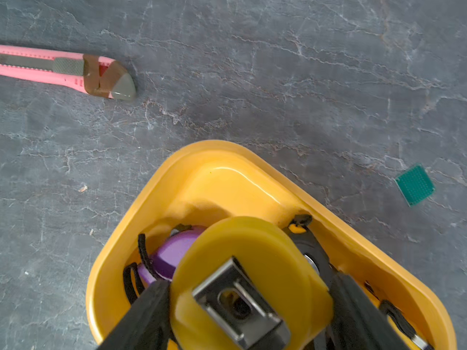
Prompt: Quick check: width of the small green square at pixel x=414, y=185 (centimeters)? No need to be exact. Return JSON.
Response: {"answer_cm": 3}

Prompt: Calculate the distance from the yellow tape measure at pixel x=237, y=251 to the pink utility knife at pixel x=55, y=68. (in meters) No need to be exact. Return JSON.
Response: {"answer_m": 0.25}

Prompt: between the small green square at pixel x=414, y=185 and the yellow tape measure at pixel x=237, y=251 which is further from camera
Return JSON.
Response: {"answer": "small green square"}

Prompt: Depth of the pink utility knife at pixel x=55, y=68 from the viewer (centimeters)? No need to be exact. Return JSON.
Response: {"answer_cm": 23}

